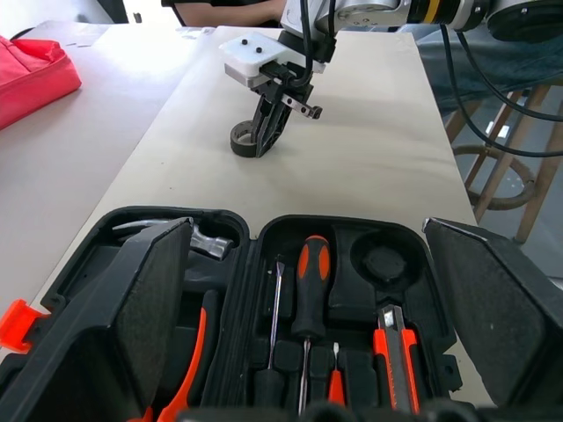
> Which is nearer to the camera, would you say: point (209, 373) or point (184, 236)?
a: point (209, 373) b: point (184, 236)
b
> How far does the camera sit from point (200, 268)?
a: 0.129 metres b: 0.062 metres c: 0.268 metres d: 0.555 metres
c
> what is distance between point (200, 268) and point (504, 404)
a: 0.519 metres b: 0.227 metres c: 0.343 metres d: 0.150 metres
b
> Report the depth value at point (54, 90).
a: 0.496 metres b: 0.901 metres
a
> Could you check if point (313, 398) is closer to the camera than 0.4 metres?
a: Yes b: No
a
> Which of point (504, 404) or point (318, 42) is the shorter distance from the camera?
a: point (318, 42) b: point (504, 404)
b
